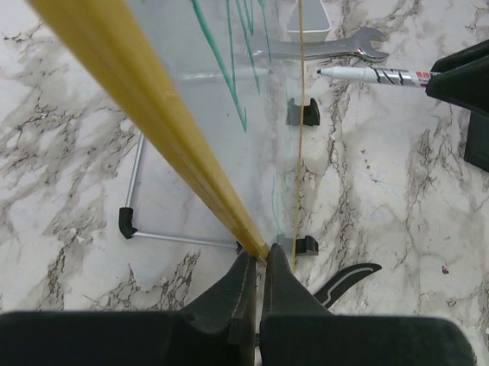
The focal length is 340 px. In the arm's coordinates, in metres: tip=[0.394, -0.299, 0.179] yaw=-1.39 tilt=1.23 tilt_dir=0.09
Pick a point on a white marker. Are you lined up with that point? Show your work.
White marker: at (373, 75)
Spot straight below the gripper: (227, 293)
Error right in the picture ≈ 0.075 m
Error up in the picture ≈ 0.127 m
Picture right, in the arm's axes = (cos(yaw), sin(yaw)) = (cos(-1.39), sin(-1.39)) = (0.180, -0.984)
Picture up, in the arm's axes = (-sin(yaw), cos(yaw)) = (0.984, 0.180)
Move = error right × picture right + error up × picture up = 0.075 × (0.180, -0.984) + 0.127 × (0.984, 0.180) = (0.138, -0.051) m
Goal = tip + move = (0.394, -0.299) + (0.138, -0.051) = (0.532, -0.350) m
Length of the move = √(0.138² + (-0.051)²) = 0.147 m
Lined up (within 0.02 m)? 0.147 ≥ 0.02, so no
